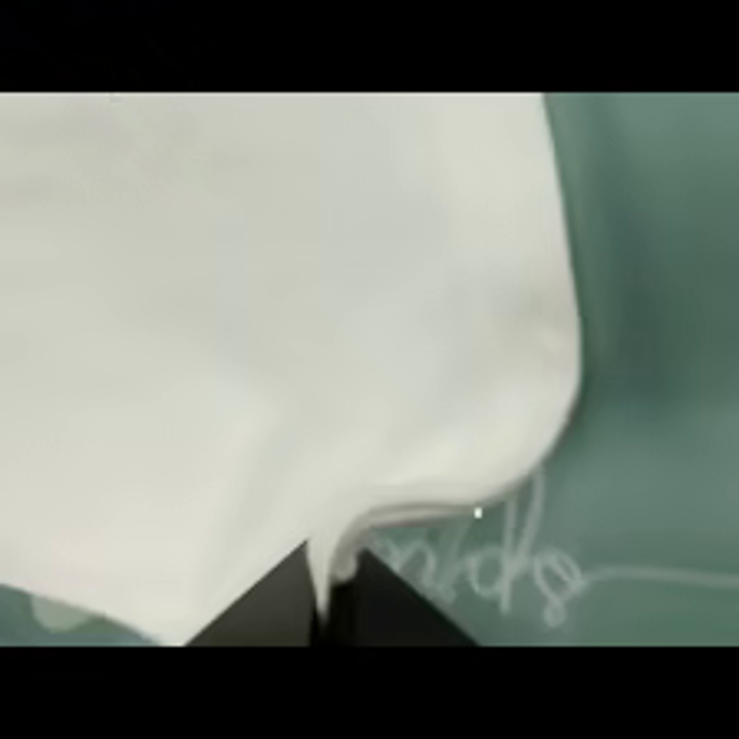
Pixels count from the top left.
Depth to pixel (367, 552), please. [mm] Approximately 180 mm.
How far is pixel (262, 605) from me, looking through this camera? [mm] Approximately 148 mm.
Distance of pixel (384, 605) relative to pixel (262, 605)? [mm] Approximately 24 mm.
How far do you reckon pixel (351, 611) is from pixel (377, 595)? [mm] Approximately 10 mm.
